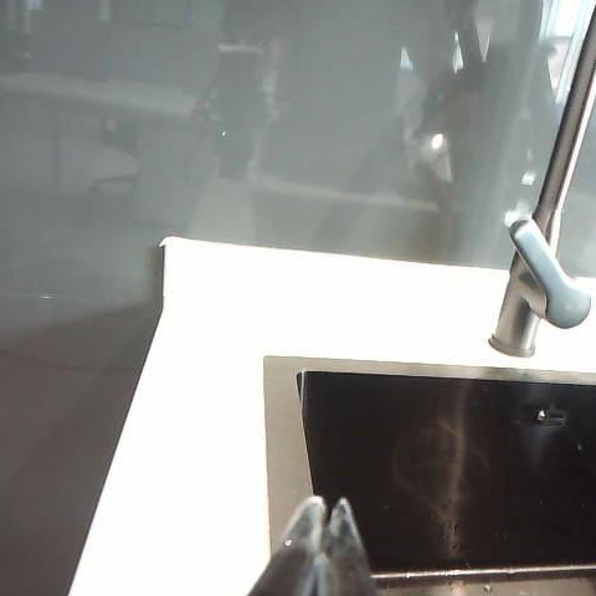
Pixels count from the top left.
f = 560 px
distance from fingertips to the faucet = 0.398m
